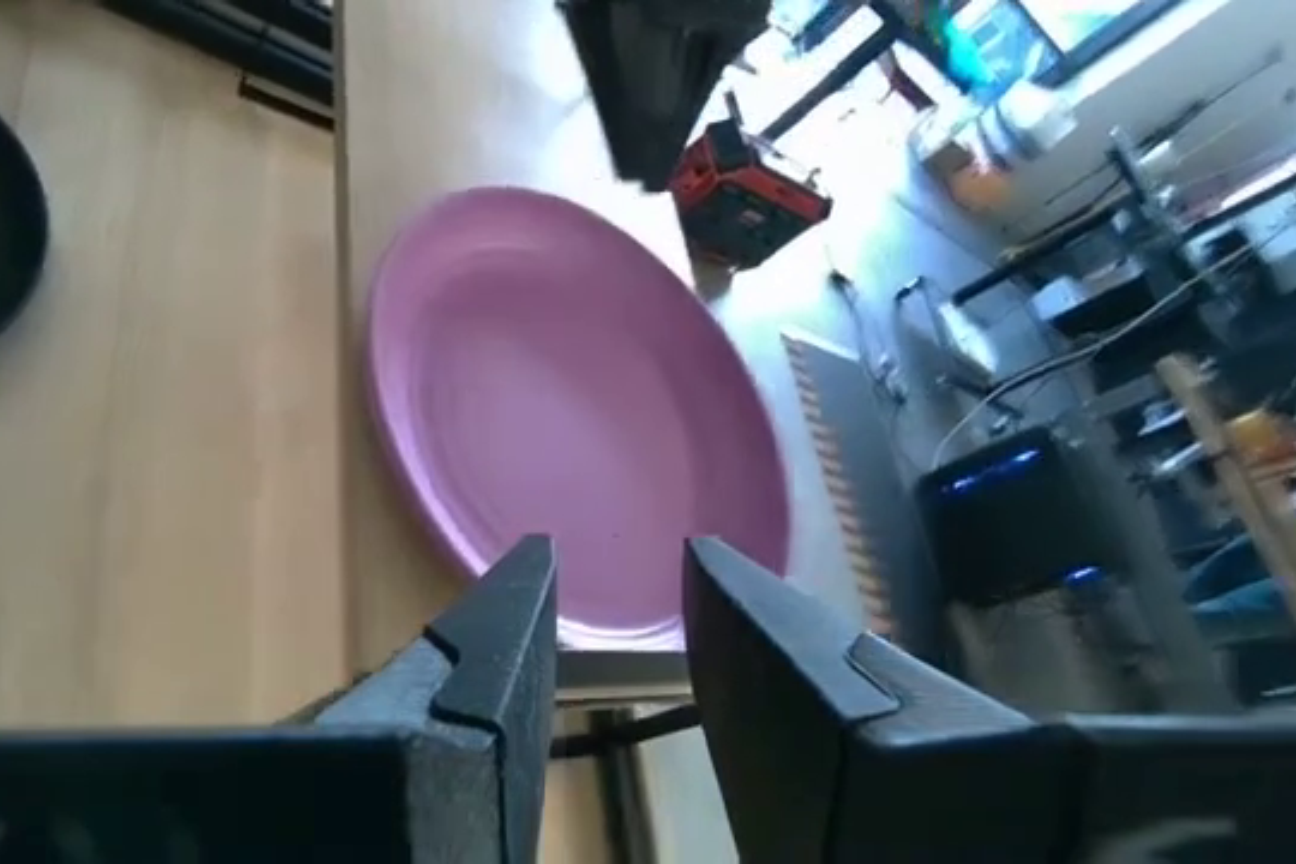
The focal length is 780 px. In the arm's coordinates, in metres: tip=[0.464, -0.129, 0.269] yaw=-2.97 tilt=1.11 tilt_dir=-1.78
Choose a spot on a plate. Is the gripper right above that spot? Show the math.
Plate: pixel (570, 433)
Going straight down, the gripper lands at: (148, 829)
Gap right in the picture: about 0.084 m
Gap up in the picture: about 0.131 m
Picture right, in the arm's axes = (cos(yaw), sin(yaw)) = (cos(-2.97), sin(-2.97)) = (-0.985, -0.171)
Picture up, in the arm's axes = (-sin(yaw), cos(yaw)) = (0.171, -0.985)
Move = gap right * picture right + gap up * picture up = 0.084 * (-0.985, -0.171) + 0.131 * (0.171, -0.985) = (-0.060, -0.143) m
Goal = tip + move = (0.464, -0.129) + (-0.060, -0.143) = (0.404, -0.272) m
Distance to move = sqrt((-0.060)^2 + (-0.143)^2) = 0.155 m
Lined up (within 0.02 m)? 0.155 >= 0.02, so no
